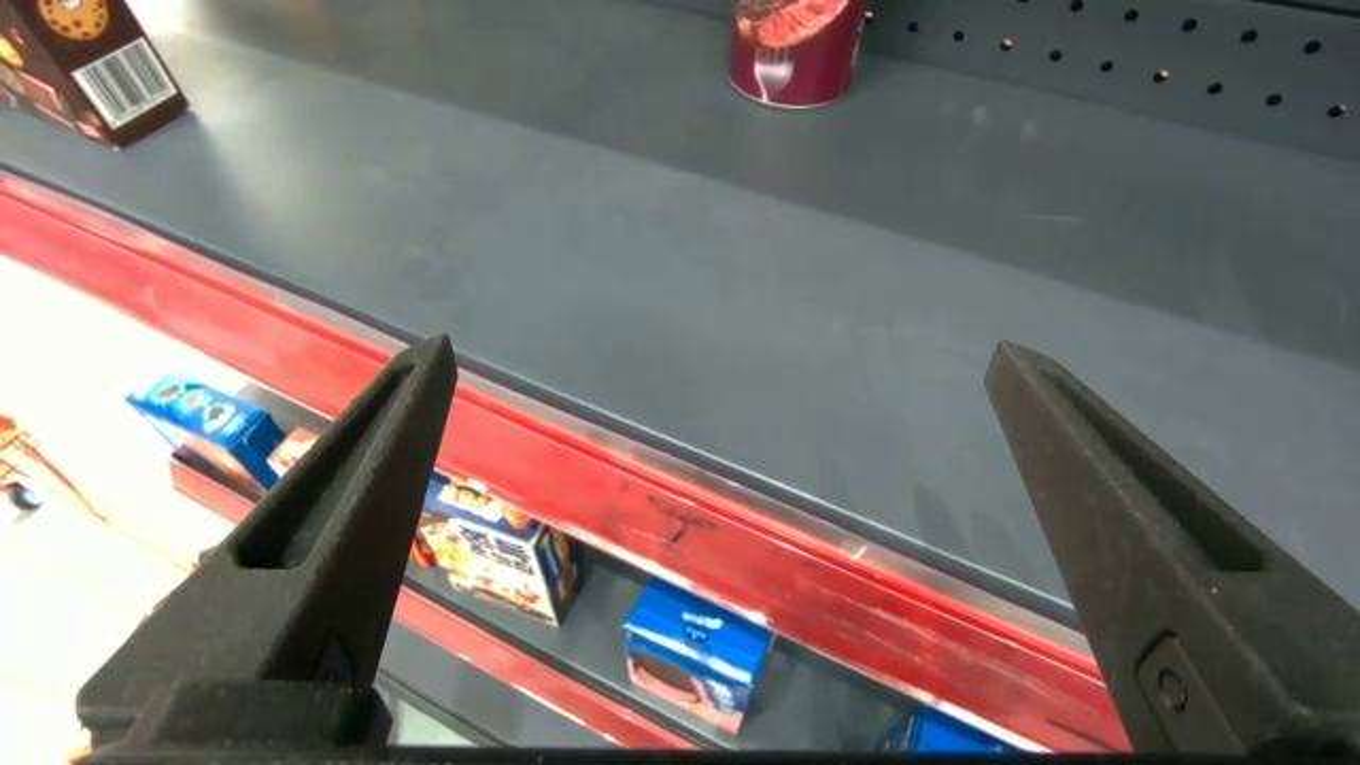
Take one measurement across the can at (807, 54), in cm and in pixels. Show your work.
Actual span ≈ 6.6 cm
Endpoints: (729, 54), (857, 54)
Apparent span = 857 - 729 = 128 px
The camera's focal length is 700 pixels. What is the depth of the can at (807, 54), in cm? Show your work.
Distance from the camera = focal length * actual span / apparent span = 700 * 6.6 / 128 = 36.1 cm
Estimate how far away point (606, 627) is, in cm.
53.1
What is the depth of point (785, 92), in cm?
36.2
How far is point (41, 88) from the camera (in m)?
0.329
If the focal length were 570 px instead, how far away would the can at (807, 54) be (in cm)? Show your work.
Distance from the camera = focal length * actual span / apparent span = 570 * 6.6 / 128 = 29.4 cm
